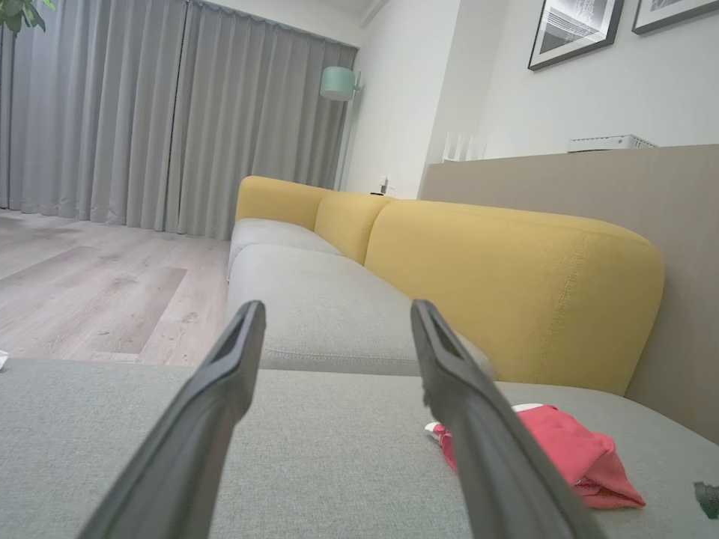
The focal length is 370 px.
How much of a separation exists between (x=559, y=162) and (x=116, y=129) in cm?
349.7

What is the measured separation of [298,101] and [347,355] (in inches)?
136.25

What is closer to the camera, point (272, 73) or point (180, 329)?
point (180, 329)

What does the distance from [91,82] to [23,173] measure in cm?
98.3

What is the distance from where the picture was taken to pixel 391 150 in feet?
8.181

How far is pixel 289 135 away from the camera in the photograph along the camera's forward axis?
361.8cm

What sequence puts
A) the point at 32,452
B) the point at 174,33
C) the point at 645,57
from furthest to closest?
the point at 174,33, the point at 645,57, the point at 32,452

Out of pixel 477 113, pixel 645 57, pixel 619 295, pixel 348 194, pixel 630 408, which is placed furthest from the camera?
pixel 348 194

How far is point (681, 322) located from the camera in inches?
31.64

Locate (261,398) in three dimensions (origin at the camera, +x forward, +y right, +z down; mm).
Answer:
(401, -110, 146)

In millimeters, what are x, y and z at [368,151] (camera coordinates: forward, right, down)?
(2944, 73, -934)

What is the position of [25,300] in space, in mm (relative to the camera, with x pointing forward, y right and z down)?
(1348, -1339, 122)

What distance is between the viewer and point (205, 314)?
1.615 meters

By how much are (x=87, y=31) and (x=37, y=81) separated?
0.595 meters

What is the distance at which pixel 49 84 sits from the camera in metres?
2.883

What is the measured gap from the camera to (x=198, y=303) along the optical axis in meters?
1.730

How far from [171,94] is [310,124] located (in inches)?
50.76

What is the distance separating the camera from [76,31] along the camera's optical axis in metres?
2.877

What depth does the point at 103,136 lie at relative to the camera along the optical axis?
121.68 inches

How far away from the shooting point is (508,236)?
930mm

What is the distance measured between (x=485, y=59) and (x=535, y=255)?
1.597m

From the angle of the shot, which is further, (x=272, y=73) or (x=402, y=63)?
(x=272, y=73)

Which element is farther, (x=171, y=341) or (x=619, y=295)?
(x=171, y=341)
